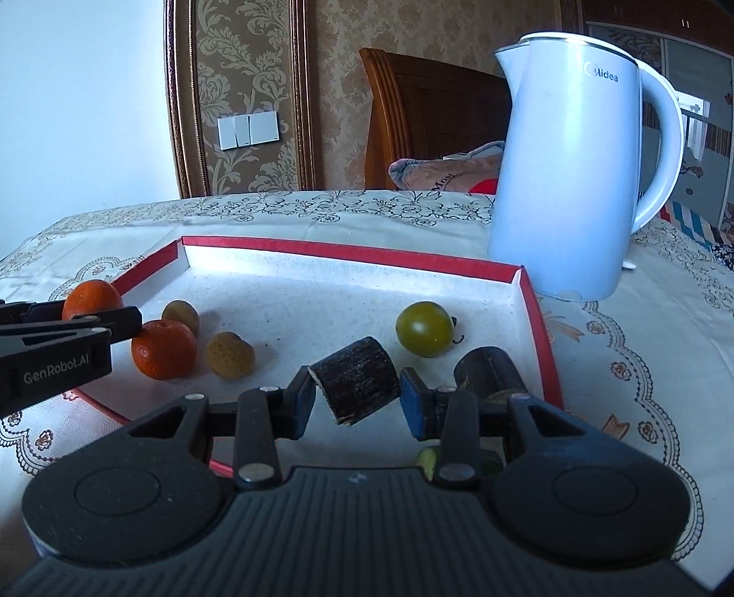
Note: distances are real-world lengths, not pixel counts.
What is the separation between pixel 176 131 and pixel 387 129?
0.658 metres

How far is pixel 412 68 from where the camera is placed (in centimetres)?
106.6

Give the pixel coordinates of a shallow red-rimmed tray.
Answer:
(353, 257)

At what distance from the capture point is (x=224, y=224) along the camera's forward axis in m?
0.432

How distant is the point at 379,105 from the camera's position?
3.348 feet

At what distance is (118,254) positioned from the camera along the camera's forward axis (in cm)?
38.2

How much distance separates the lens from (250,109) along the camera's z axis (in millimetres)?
833

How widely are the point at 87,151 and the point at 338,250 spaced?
2.935 ft

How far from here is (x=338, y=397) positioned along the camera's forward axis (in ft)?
0.409

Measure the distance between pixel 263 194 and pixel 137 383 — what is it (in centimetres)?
42.1

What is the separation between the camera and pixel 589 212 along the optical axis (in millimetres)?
237

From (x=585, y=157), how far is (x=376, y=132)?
0.977 metres

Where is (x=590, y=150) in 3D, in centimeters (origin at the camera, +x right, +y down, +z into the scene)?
(19.3, -11.5, 21.6)

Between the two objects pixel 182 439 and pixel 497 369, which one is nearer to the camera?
pixel 182 439

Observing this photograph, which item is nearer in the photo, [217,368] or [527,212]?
[217,368]

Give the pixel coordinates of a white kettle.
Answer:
(574, 184)

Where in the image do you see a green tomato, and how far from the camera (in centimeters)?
[425, 329], 19.6 centimeters

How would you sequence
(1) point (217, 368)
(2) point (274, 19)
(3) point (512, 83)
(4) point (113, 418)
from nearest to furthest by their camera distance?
1. (4) point (113, 418)
2. (1) point (217, 368)
3. (3) point (512, 83)
4. (2) point (274, 19)

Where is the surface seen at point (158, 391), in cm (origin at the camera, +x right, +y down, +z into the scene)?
(-12.6, 6.4, 18.6)

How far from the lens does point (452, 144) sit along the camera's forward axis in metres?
1.244
